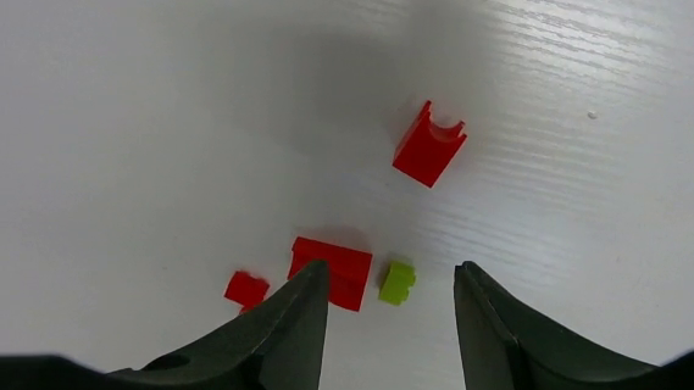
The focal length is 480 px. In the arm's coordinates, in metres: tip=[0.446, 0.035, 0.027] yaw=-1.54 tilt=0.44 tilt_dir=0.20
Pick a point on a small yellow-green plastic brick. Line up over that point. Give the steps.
Small yellow-green plastic brick: pixel (399, 278)
Where the gripper would land: (399, 209)
Gap right in the picture ~ 0.000 m
Gap up in the picture ~ -0.029 m
Picture right, in the arm's axes = (cos(yaw), sin(yaw)) = (cos(-1.54), sin(-1.54)) = (0.031, -1.000)
Picture up, in the arm's axes = (-sin(yaw), cos(yaw)) = (1.000, 0.031)
Move = gap right * picture right + gap up * picture up = 0.000 * (0.031, -1.000) + (-0.029) * (1.000, 0.031) = (-0.029, -0.001) m
Target = tip + move = (0.446, 0.035) + (-0.029, -0.001) = (0.417, 0.034) m
Length of the move = sqrt((-0.029)**2 + (-0.001)**2) = 0.029 m
Lined up before the move (within 0.02 m)? 0.029 >= 0.02, so no
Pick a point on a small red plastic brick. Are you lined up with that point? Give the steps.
Small red plastic brick: pixel (429, 144)
Where the gripper would land: (399, 209)
Gap right in the picture ~ 0.011 m
Gap up in the picture ~ 0.031 m
Picture right, in the arm's axes = (cos(yaw), sin(yaw)) = (cos(-1.54), sin(-1.54)) = (0.031, -1.000)
Picture up, in the arm's axes = (-sin(yaw), cos(yaw)) = (1.000, 0.031)
Move = gap right * picture right + gap up * picture up = 0.011 * (0.031, -1.000) + 0.031 * (1.000, 0.031) = (0.031, -0.010) m
Target = tip + move = (0.446, 0.035) + (0.031, -0.010) = (0.477, 0.025) m
Length of the move = sqrt(0.031**2 + (-0.010)**2) = 0.033 m
Lined up (within 0.02 m)? 0.033 >= 0.02, so no
